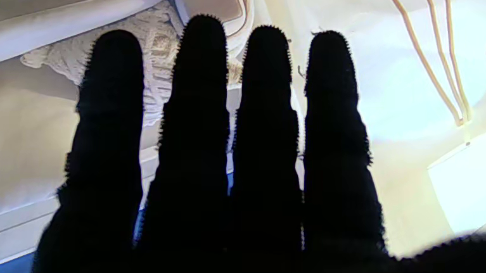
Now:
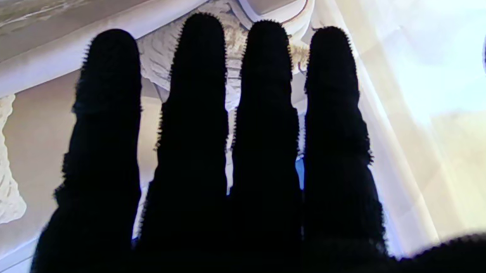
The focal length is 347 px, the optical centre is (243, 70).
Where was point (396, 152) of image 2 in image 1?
hidden
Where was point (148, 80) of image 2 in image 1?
[71, 81]
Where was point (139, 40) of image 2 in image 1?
[69, 39]
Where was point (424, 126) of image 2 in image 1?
hidden
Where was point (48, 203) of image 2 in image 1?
out of view
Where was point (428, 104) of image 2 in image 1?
hidden
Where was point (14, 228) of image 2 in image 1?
out of view
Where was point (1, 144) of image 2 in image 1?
out of view
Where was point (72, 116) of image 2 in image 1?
out of view
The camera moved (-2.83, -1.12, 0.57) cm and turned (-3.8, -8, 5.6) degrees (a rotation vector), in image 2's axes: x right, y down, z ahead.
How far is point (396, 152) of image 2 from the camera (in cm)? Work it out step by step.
Same point in image 1: hidden, so can't triangulate
Estimated depth: about 52.8 cm
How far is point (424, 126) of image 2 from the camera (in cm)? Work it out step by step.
Same point in image 1: hidden, so can't triangulate
Estimated depth: about 56.2 cm
